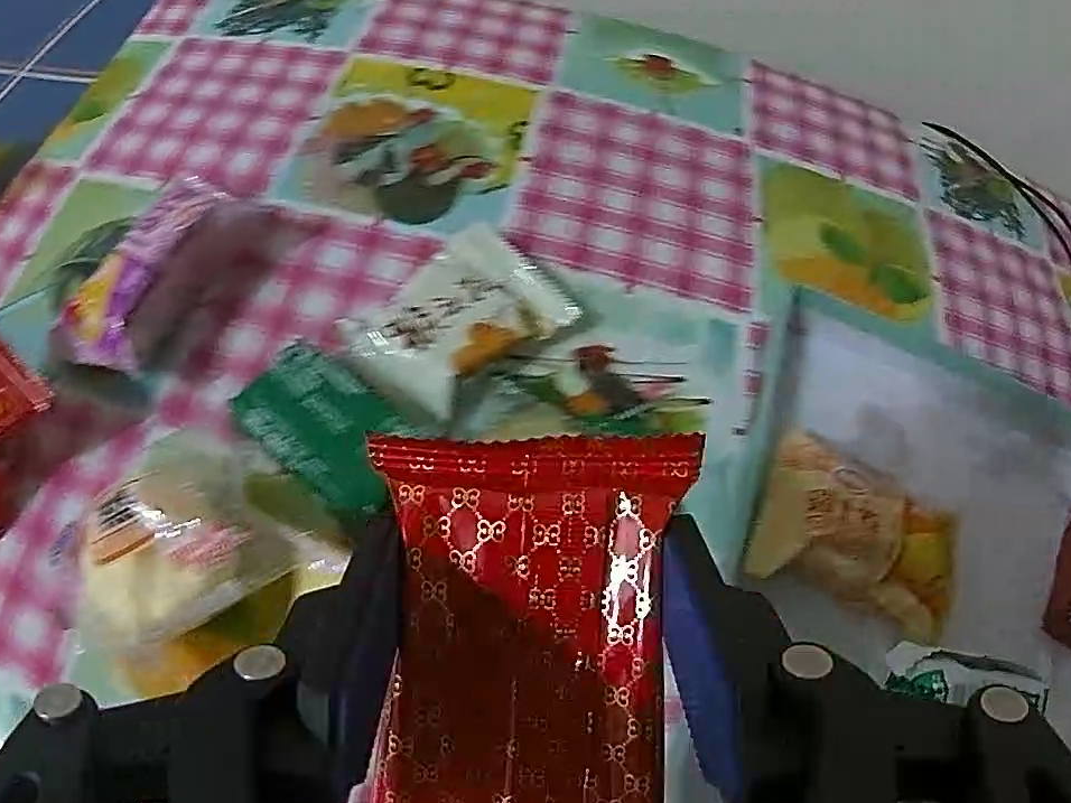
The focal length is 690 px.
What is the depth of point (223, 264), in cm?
29.3
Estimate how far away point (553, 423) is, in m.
0.281
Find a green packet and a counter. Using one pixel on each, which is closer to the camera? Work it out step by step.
Green packet: pixel (305, 429), depth ≈ 24.3 cm
Counter: pixel (641, 183), depth ≈ 35.3 cm
Compare the depths: 24.3 < 35.3
Answer: green packet
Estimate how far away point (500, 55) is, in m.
0.391
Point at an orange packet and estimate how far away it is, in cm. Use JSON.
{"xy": [854, 541], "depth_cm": 22.9}
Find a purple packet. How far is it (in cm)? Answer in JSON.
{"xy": [159, 283], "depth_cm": 25.5}
